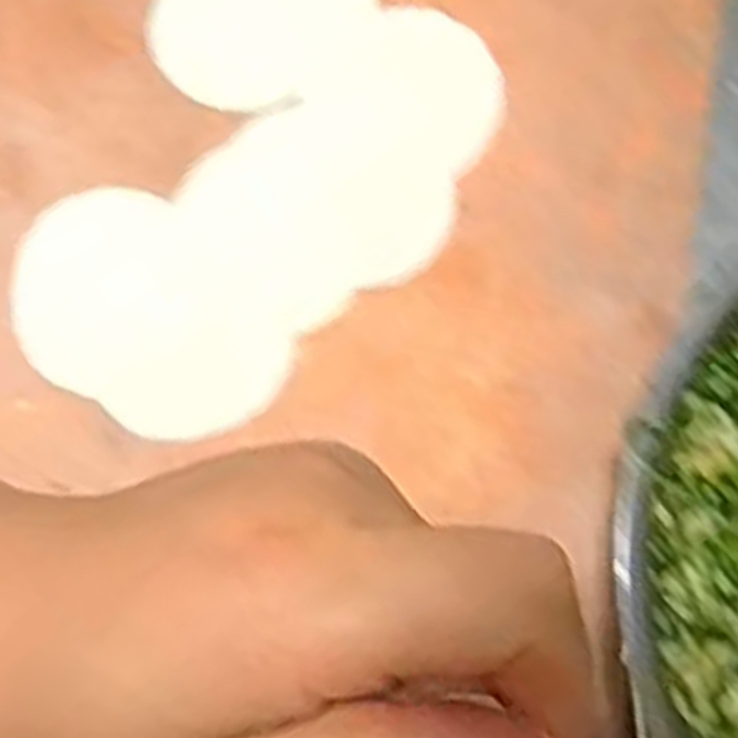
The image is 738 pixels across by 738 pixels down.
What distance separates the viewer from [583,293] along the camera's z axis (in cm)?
47.5

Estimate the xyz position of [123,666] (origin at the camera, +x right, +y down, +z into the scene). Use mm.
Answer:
(-42, 50, 215)

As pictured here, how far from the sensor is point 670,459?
420 mm

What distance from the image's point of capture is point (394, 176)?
1.581ft

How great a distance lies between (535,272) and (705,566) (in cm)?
13.1

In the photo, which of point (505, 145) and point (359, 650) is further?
point (505, 145)

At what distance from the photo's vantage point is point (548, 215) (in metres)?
0.479

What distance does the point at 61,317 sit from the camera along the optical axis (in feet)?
1.513

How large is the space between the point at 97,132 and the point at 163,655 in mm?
306

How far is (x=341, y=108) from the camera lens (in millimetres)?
487

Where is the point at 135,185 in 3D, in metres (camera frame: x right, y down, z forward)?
(-0.091, -0.072, 0.473)

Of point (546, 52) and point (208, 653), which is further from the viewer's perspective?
point (546, 52)

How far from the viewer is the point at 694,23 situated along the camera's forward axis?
0.492 m

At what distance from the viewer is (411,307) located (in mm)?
470

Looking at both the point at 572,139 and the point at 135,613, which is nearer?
the point at 135,613

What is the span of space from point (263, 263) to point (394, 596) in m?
0.273

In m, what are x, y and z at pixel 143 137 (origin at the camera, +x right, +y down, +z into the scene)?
(-0.089, -0.092, 0.476)

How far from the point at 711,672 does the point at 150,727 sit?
0.732 ft

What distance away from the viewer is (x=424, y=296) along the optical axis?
472 mm

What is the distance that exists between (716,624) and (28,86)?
317 millimetres

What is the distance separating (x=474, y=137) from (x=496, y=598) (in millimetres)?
306
